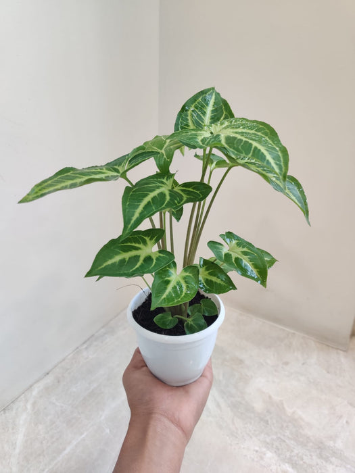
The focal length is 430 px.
### Give me the width of the white plastic pot, please. (Unit: inches) Just the number.
4.5

### Could you tell me how long the pot rim is in the real world, in inches? Just the number.
4.0

### Estimate the distance from the camera to the pot rim. (Unit: inches) Just the number.
18.3

### please estimate depth for the large green leaf at <84, 176>
(Unit: inches) Just the number.
15.4

### How far off is the white plastic pot from whoever took this picture, in inches? Just the number.
18.7

